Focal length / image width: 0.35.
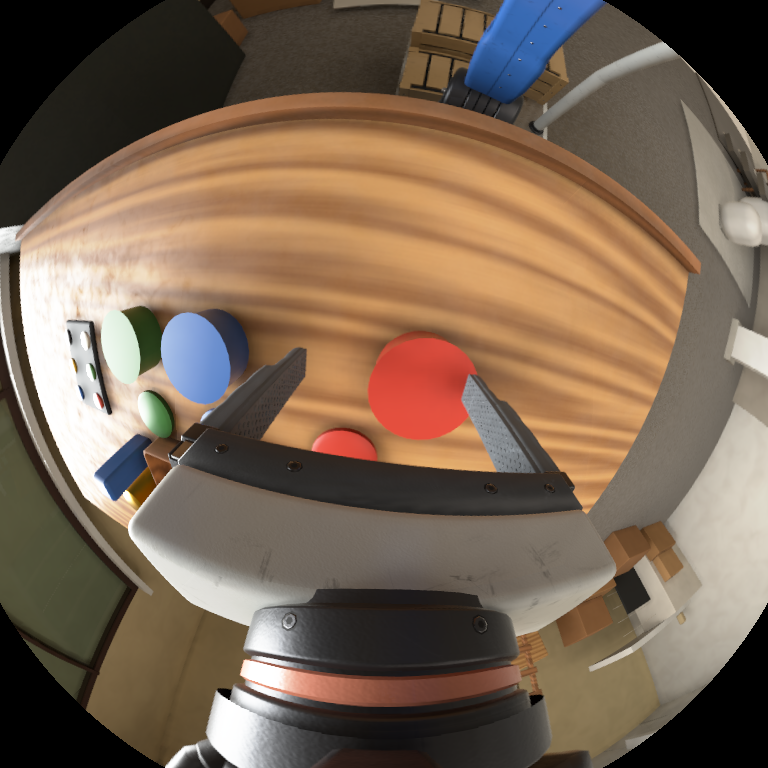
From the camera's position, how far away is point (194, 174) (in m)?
0.181

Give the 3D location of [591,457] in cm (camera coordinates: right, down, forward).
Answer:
(33.1, 11.7, 32.4)

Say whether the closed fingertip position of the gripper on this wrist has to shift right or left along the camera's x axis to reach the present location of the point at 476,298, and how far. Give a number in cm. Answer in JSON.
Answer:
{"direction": "right", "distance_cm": 8.9}

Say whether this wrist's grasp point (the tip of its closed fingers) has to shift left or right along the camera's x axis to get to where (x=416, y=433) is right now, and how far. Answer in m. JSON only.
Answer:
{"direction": "right", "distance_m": 0.028}

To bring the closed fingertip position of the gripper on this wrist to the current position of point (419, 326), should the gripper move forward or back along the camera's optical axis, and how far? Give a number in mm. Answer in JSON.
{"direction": "forward", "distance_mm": 47}

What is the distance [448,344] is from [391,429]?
93 mm

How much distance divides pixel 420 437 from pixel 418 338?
95 millimetres

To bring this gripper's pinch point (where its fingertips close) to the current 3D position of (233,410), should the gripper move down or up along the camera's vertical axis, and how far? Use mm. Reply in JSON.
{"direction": "down", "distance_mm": 19}

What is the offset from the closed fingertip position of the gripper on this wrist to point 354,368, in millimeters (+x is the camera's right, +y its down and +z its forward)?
(-33, -9, 65)

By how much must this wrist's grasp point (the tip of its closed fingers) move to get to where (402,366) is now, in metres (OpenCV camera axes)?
(0.013, -0.007, 0.011)

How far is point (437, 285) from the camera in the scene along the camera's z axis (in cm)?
23.8

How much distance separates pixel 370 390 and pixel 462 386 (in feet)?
0.262

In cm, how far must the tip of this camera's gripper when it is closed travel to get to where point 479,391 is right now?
7.2

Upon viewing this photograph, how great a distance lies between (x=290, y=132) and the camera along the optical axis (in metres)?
0.172

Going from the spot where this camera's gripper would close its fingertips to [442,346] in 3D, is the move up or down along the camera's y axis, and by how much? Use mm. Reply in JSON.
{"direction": "up", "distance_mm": 23}

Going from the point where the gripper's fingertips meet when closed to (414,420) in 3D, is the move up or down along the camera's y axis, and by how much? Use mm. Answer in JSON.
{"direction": "down", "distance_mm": 40}

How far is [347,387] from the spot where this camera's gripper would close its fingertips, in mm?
85

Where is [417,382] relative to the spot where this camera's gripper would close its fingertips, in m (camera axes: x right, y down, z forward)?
(0.026, 0.006, 0.016)

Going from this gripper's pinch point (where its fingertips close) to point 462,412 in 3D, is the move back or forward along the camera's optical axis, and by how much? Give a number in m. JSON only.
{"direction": "forward", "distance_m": 0.027}

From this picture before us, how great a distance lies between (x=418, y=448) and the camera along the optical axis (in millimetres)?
313
